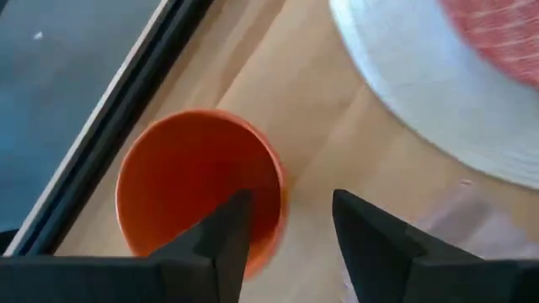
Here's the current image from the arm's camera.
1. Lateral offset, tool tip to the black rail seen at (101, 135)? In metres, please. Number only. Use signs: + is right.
-0.168
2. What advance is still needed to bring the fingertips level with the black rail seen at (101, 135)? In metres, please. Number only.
0.144
